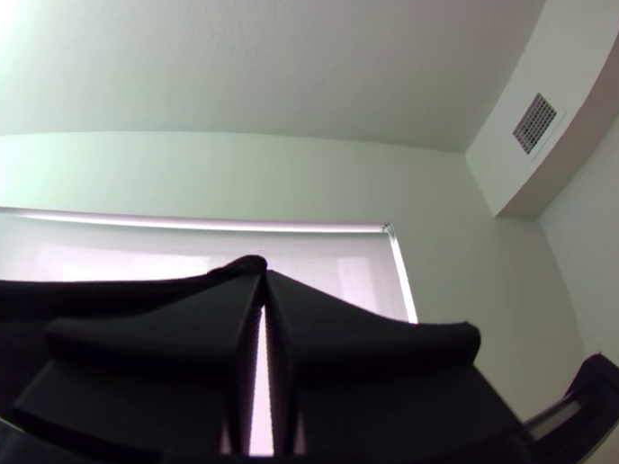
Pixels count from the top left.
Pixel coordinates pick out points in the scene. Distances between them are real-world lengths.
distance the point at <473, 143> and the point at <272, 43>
About 1.039m
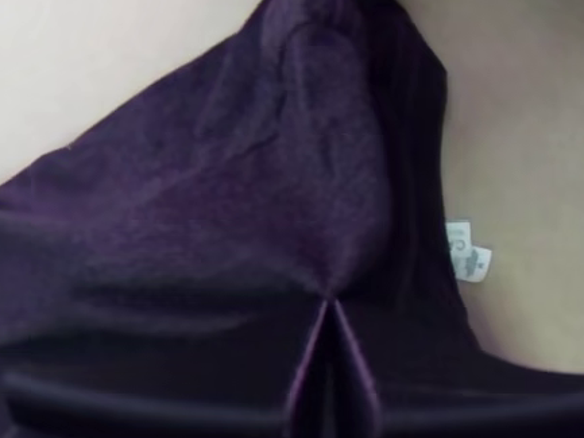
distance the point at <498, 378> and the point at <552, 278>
About 0.166m
